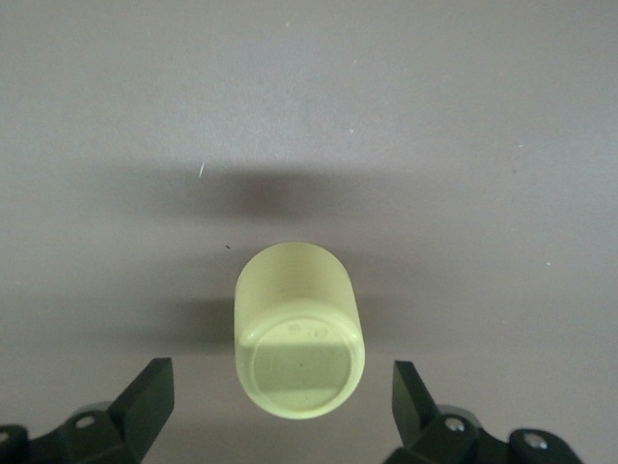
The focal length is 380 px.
<question>Distance of the yellow cup near (296,330) relative to point (379,105)? Tell me briefly.</question>
<answer>The straight-line distance between point (379,105) and the yellow cup near (296,330) is 14.4 centimetres.</answer>
<question>From this vantage point, how far off is point (316,189)? Tell me briefly.</question>
<answer>Relative to the camera, point (316,189) sits at a depth of 23.0 centimetres.</answer>
<question>Tell which is farther away: point (379,105) or the yellow cup near (296,330). Tell me briefly.</question>
<answer>Of the two, point (379,105) and the yellow cup near (296,330), the farther is point (379,105).</answer>
<question>farther from camera: point (165,388) or point (209,254)? Tell me briefly.</question>
<answer>When point (165,388) and point (209,254) are compared by camera distance, the farther is point (209,254).</answer>
<question>Please estimate how far point (445,279) lies from point (316,189). Tell me briefly.</question>
<answer>The actual distance between point (445,279) and point (316,189) is close to 10.5 centimetres.</answer>
